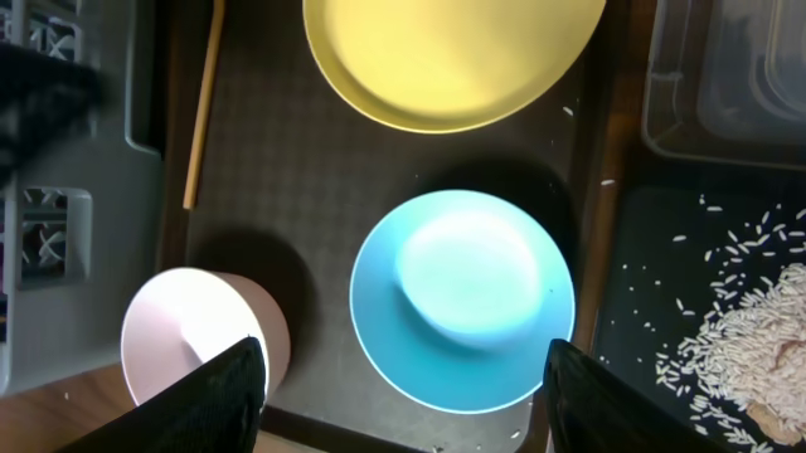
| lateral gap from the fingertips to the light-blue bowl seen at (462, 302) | 4.0 centimetres to the right |
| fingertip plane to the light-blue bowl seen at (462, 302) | 14.6 centimetres |
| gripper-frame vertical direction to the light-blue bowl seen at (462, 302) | down |
